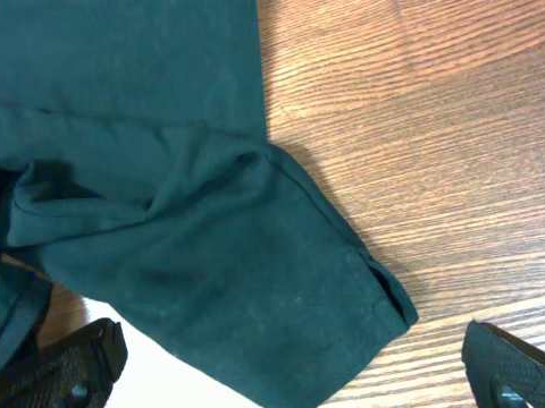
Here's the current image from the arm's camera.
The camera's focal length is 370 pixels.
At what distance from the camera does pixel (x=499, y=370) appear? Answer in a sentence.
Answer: That's 3.1 inches.
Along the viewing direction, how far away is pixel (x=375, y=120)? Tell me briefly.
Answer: About 7.8 inches from the camera.
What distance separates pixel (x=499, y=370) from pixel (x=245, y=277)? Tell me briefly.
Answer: Roughly 5.8 inches in a straight line.
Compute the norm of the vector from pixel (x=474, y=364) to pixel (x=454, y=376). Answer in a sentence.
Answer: It comes to 4.1 inches.
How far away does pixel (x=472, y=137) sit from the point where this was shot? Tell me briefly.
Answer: About 7.2 inches from the camera.
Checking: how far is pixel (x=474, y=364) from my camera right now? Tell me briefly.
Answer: Close to 3.5 inches.
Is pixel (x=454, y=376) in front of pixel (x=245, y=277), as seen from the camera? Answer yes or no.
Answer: yes
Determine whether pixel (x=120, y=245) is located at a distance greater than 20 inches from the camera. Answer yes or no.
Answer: no
